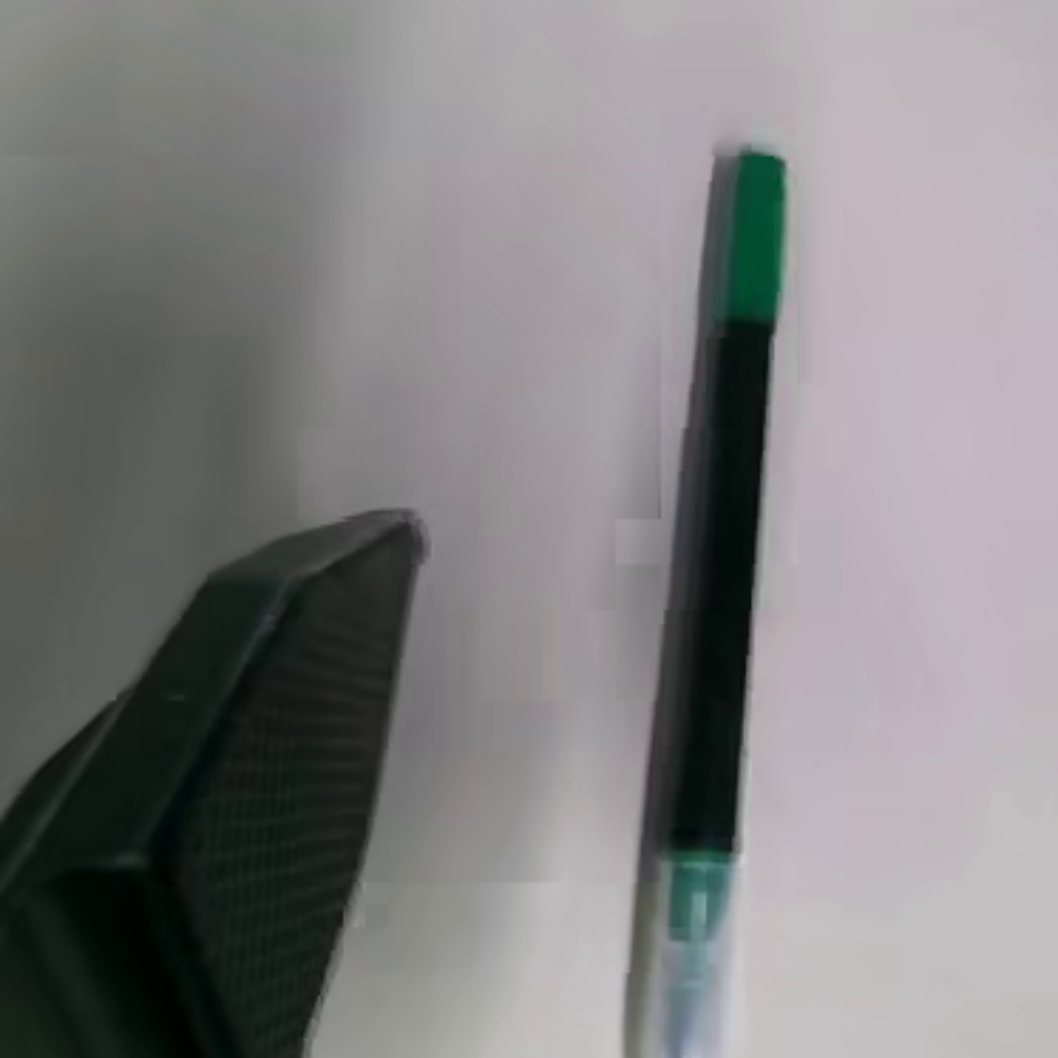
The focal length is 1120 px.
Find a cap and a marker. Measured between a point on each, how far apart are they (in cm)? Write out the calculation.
Cap: pixel (690, 1008), depth: about 14.2 cm
Marker: pixel (719, 616), depth: about 16.3 cm
Difference in the image plane: about 4.8 cm
Depth difference = 16.3 - 14.2 = 2.1 cm
Distance = sqrt(difference in the image plane^2 + depth difference^2) = sqrt(4.8^2 + 2.1^2) = 5.2 cm
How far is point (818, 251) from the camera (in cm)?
19.3
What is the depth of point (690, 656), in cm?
16.0
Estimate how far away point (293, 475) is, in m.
0.151
